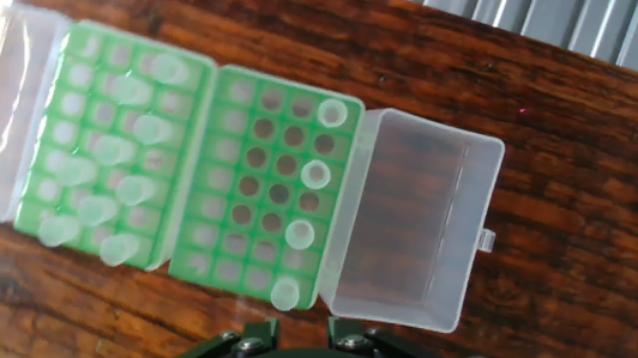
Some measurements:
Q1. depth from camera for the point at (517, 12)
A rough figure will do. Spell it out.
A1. forty-two centimetres

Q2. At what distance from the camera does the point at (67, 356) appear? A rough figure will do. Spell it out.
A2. forty-five centimetres

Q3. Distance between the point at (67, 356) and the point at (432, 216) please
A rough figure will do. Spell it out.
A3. thirty-two centimetres

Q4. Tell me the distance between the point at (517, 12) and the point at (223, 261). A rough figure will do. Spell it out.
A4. thirty centimetres

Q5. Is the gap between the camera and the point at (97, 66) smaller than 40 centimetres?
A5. yes

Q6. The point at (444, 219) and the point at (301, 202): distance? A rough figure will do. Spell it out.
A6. sixteen centimetres

